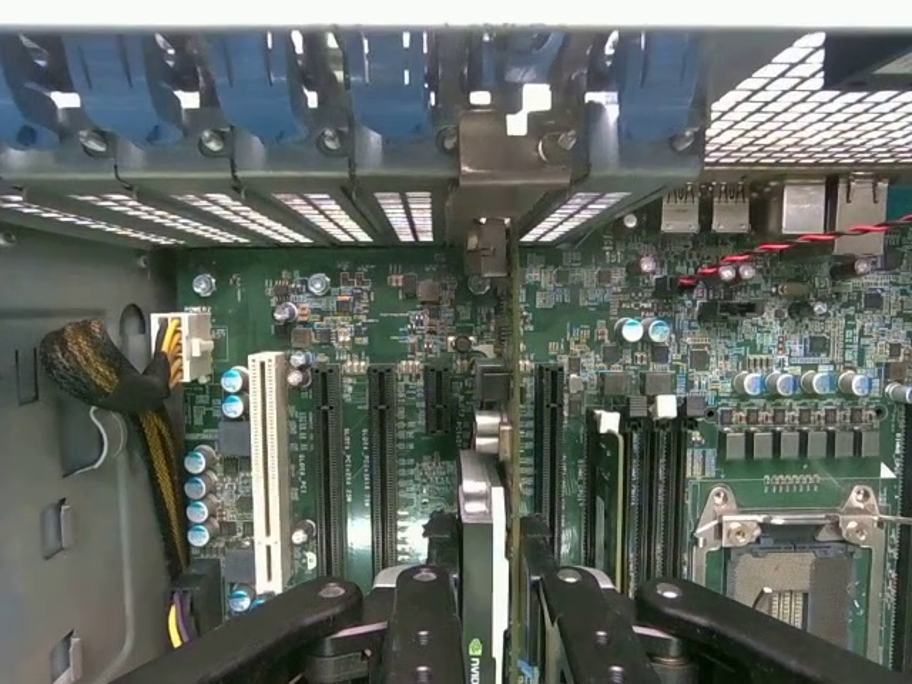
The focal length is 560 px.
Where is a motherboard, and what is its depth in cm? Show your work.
Position in the image: (710, 428)
Edge pixels: (185, 393), (902, 447)
Apparent size = √((902 − 185)² + (447 − 393)²) = 719 px
True size ≈ 27.6 cm
Distance from the camera = focal length × true size / apparent size = 560 × 27.6 / 719 = 21.5 cm
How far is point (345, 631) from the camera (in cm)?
9.2
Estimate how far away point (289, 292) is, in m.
0.207
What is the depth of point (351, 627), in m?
0.093
